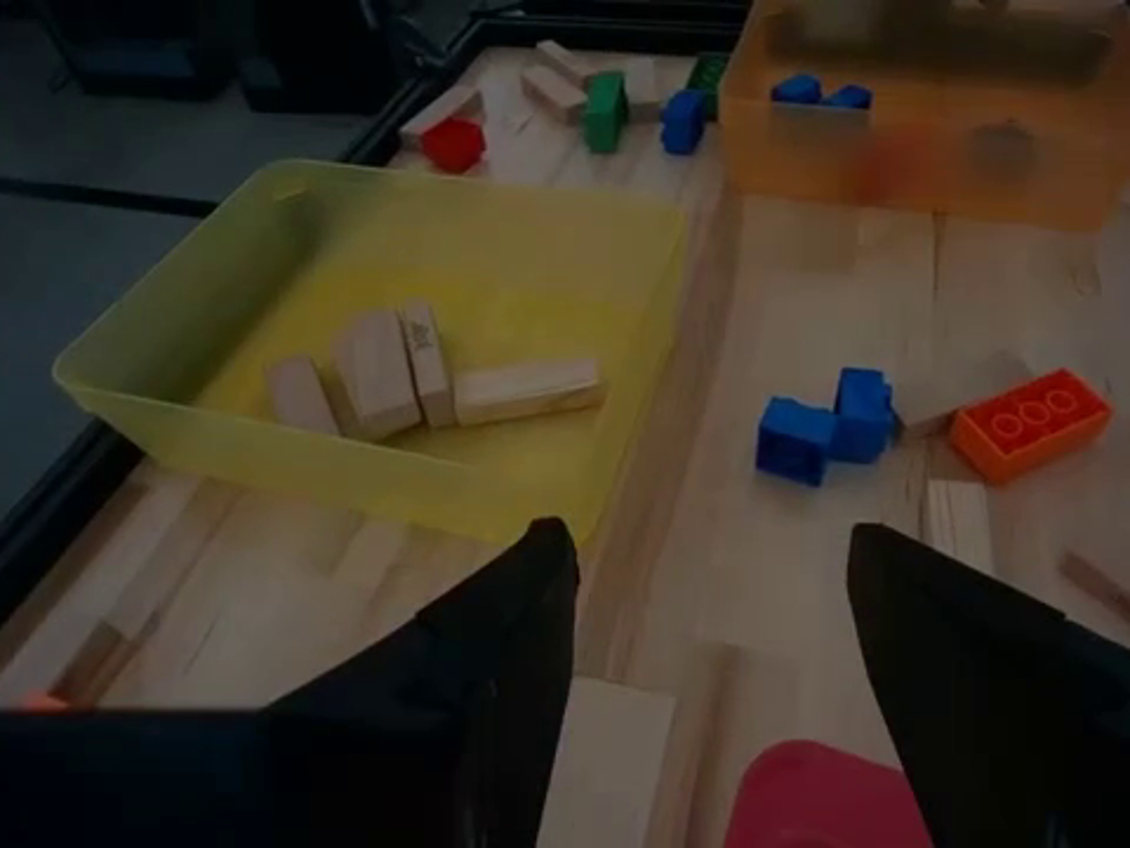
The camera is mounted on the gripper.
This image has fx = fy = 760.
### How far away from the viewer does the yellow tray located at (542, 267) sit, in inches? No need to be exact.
approx. 18 inches

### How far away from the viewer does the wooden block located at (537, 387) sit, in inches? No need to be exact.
approx. 15 inches

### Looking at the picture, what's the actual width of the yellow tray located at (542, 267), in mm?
approx. 262 millimeters

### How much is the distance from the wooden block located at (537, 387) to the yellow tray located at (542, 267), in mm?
approx. 96 millimeters

